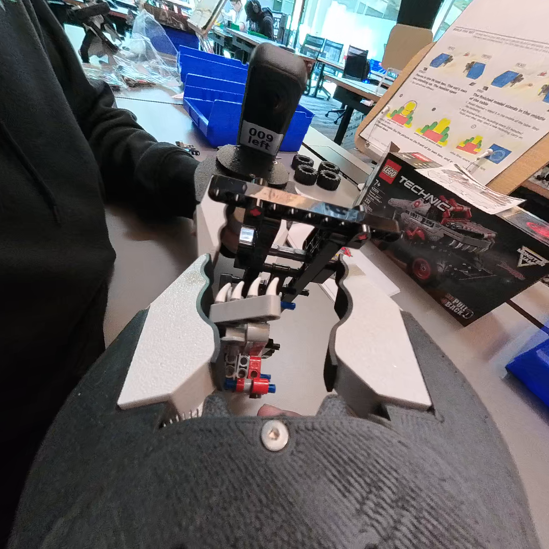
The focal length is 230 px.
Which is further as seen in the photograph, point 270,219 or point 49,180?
point 49,180

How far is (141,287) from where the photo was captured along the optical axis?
26.7 centimetres

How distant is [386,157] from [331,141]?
557 millimetres

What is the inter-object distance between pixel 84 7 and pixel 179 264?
1.11m

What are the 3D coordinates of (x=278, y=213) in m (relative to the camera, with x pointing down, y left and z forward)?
(-0.025, -0.002, 0.097)

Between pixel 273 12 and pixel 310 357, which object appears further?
pixel 273 12

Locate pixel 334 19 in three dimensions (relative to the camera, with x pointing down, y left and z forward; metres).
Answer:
(-5.176, -1.226, 4.695)

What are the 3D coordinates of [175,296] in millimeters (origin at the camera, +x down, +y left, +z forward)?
(9, 40, 95)

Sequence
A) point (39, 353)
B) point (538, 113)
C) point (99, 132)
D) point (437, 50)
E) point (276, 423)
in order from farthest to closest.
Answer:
point (437, 50), point (538, 113), point (99, 132), point (39, 353), point (276, 423)

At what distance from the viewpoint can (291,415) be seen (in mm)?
208

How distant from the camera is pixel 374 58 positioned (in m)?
4.67

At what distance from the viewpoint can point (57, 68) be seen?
0.860 ft

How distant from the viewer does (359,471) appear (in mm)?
45

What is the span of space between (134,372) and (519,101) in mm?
614

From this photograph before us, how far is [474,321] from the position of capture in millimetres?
357

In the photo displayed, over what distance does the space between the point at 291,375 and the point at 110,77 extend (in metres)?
1.01

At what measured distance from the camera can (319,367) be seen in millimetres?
249

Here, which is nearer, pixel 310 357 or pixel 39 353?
pixel 39 353

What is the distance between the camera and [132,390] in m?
0.06

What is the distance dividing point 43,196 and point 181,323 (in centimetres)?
20.1

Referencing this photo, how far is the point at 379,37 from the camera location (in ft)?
14.79

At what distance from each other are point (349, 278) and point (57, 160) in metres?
0.27

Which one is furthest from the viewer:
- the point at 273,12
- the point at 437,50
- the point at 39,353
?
the point at 273,12
